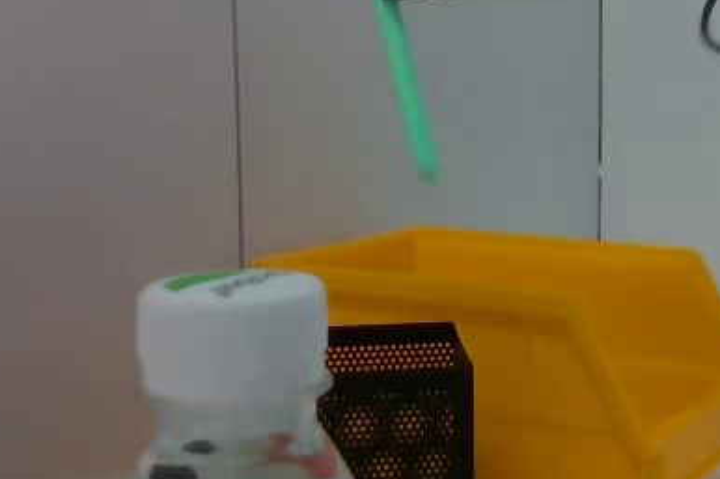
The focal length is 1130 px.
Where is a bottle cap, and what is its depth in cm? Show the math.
Location: (224, 334)
Opposite edges: (138, 337), (327, 337)
Size in pixels = 327 - 138 = 189 px
Actual size ≈ 3.1 cm
Depth = focal length × actual size / size in pixels = 1130 × 3.1 / 189 = 18.5 cm
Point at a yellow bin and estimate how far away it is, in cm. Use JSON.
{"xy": [594, 455], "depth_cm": 48.2}
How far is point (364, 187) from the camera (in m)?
0.670
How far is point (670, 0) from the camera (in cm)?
89.0
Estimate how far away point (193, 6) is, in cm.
55.4
